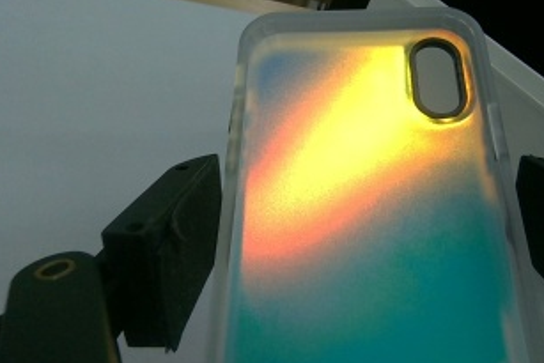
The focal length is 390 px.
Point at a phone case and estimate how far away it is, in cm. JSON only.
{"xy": [371, 298], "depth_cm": 7.6}
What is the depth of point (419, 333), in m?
0.073
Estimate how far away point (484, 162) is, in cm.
8.5
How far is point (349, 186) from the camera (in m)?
0.084
